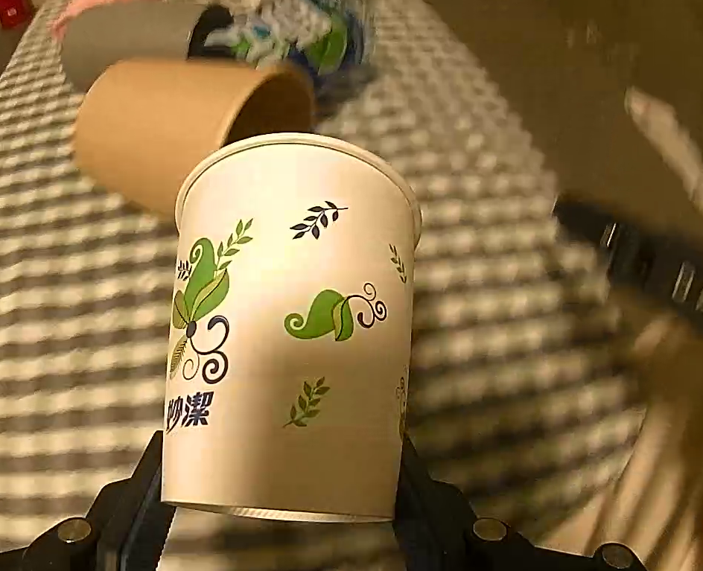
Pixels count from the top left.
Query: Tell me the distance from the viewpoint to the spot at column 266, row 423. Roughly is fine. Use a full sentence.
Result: The depth of the spot at column 266, row 423 is 80 mm.
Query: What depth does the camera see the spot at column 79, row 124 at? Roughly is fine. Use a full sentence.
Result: The spot at column 79, row 124 has a depth from the camera of 173 mm.
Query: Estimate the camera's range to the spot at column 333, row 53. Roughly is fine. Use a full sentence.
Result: Looking through the camera, the spot at column 333, row 53 is about 241 mm away.
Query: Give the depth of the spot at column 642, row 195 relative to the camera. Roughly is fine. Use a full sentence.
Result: From the look of it, the spot at column 642, row 195 is 614 mm from the camera.
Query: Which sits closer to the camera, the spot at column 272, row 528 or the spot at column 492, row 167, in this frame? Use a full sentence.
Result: The spot at column 272, row 528 and the spot at column 492, row 167 differ in depth, and the closer of them is the spot at column 272, row 528.
